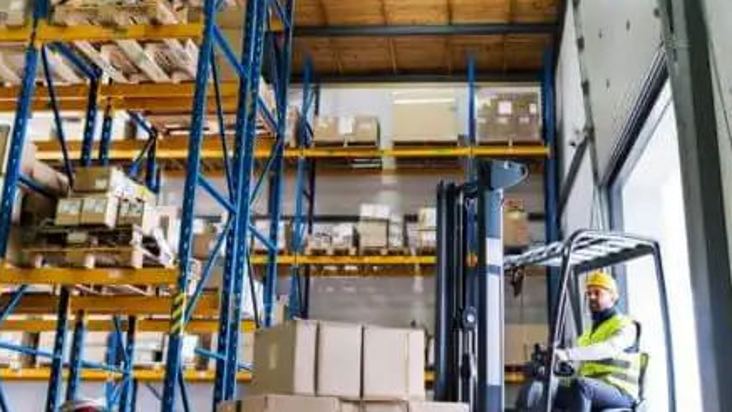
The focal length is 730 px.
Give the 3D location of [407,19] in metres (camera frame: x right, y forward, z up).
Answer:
(0.74, 12.92, 3.22)

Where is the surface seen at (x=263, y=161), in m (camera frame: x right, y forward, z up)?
(-1.83, 13.41, 0.78)

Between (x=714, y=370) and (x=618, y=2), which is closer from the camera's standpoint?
(x=714, y=370)

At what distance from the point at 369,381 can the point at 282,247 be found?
7777 millimetres

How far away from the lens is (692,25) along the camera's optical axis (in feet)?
15.2

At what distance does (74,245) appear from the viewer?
6583mm

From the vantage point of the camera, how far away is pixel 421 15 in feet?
41.9

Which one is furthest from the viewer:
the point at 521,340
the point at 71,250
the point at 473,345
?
the point at 521,340

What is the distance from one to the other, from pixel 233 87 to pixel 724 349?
572cm

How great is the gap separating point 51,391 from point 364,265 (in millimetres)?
5811

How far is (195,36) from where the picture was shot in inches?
263

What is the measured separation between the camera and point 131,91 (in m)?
7.94

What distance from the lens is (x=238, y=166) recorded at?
24.3ft

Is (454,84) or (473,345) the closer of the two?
(473,345)

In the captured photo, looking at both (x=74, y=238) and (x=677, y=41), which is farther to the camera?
(x=74, y=238)

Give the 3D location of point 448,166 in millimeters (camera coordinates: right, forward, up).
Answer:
(1506, 13393, 707)

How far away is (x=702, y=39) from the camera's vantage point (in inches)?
180

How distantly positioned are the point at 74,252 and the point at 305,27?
7614 millimetres

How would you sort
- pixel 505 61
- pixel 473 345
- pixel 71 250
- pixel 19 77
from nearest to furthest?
pixel 473 345 → pixel 71 250 → pixel 19 77 → pixel 505 61

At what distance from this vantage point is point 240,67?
7.44 m

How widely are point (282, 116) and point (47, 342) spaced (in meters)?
7.00

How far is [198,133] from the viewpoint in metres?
6.15

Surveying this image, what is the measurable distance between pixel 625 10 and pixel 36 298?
6.70 meters
